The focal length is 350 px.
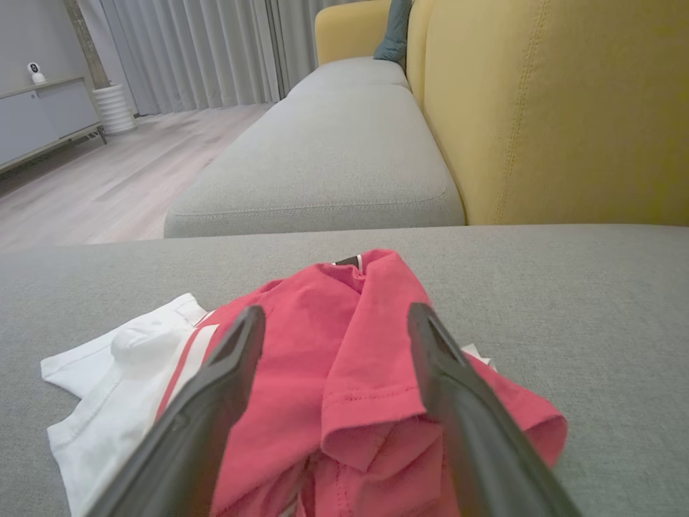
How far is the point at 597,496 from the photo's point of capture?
6.79 inches

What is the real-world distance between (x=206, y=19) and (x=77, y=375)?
392.9 centimetres

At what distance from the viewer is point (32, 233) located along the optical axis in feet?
4.857

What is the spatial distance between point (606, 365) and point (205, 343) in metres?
0.261

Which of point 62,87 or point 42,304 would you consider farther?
point 62,87

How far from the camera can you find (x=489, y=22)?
538 millimetres

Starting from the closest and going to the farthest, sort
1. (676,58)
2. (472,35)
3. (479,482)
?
(479,482) → (676,58) → (472,35)

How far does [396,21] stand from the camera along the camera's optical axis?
2.071 meters

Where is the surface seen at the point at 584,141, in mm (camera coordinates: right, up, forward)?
(302, 147, 462)

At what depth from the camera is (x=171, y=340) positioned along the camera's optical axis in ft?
0.674

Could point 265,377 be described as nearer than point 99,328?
Yes

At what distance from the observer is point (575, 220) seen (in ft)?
1.691

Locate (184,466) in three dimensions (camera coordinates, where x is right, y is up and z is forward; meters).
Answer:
(-0.028, -0.037, 0.058)

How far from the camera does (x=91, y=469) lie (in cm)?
18.7

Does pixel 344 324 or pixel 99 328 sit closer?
pixel 344 324

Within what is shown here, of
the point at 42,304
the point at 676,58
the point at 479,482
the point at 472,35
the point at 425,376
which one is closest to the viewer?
the point at 479,482

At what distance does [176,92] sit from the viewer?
143.72 inches

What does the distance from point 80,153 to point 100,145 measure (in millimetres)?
185

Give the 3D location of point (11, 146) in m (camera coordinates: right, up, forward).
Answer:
(-1.991, 0.679, 2.033)

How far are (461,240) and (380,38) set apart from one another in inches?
98.32

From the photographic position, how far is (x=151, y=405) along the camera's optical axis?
0.597ft

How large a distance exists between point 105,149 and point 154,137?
14.46 inches

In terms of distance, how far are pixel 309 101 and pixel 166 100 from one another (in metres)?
3.169
